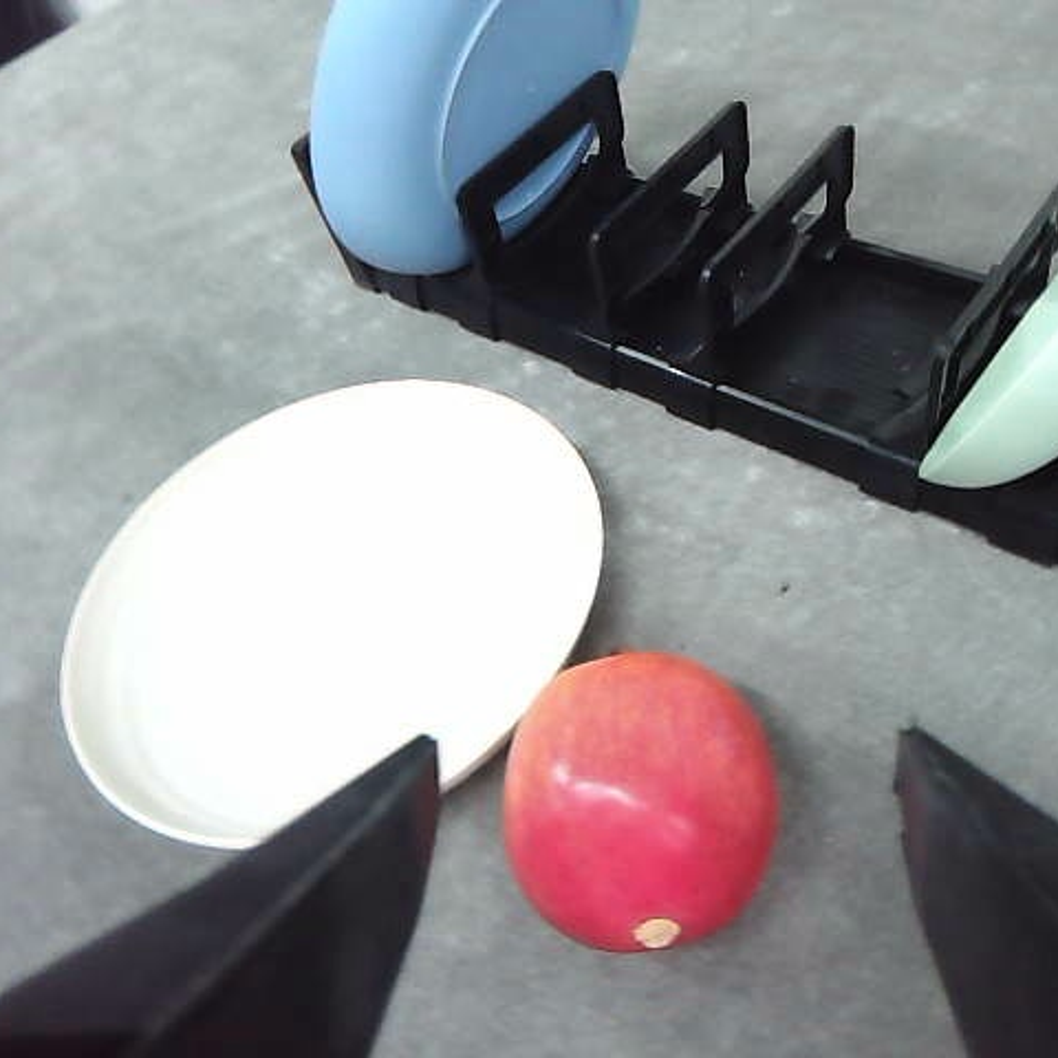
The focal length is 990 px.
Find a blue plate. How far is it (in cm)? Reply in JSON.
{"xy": [428, 87], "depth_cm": 35.3}
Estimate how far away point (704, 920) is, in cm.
25.8
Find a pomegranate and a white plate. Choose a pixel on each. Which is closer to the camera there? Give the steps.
Pomegranate: at (638, 787), depth ≈ 24.6 cm
White plate: at (364, 574), depth ≈ 39.7 cm
Compare the depths: 24.6 < 39.7
Closer to the camera: pomegranate
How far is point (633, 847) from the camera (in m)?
0.245
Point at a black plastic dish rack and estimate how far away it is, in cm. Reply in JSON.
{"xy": [829, 347], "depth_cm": 42.2}
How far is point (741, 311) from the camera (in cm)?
41.3
